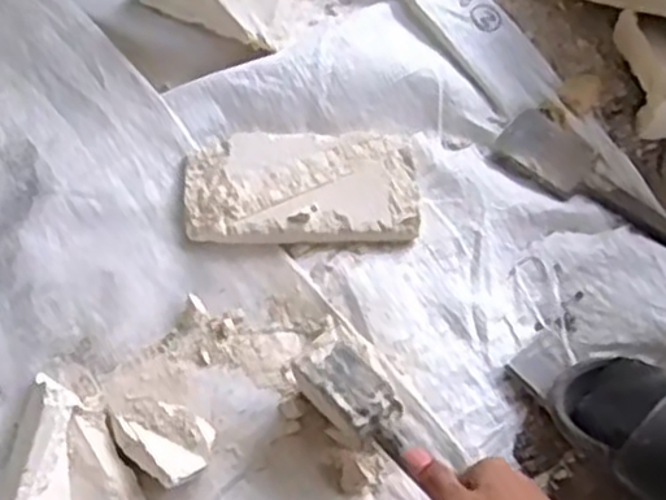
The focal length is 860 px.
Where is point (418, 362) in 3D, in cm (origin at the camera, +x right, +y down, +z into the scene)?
(6.7, 8.9, 70.0)

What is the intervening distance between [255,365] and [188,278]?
0.092m

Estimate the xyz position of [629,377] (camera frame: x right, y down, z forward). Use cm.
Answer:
(22.0, 9.5, 67.3)

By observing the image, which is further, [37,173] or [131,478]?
[37,173]

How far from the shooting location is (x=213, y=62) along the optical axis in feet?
2.623

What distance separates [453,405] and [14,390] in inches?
13.74

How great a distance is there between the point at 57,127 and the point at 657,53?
0.530 m

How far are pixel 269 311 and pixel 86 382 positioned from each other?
160 millimetres

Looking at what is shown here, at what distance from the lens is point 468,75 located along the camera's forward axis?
80.5 centimetres

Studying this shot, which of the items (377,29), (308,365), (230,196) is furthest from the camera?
(377,29)

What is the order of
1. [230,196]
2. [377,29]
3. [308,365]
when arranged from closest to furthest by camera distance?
[308,365] → [230,196] → [377,29]

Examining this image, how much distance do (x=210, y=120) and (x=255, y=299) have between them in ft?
0.561

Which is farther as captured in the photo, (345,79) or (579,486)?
(345,79)

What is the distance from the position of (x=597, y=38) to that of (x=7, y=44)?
56.0 cm

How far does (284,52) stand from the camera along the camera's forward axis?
778mm

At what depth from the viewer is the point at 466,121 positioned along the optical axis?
78.7cm

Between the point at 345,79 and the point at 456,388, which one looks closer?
the point at 456,388

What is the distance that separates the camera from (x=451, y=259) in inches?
28.94

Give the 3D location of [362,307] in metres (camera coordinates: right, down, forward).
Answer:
(0.024, 0.047, 0.716)

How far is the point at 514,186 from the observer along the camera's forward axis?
759mm

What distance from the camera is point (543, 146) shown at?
0.768 meters

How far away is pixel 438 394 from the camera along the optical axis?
69.1 cm

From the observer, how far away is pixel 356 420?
62.3 cm
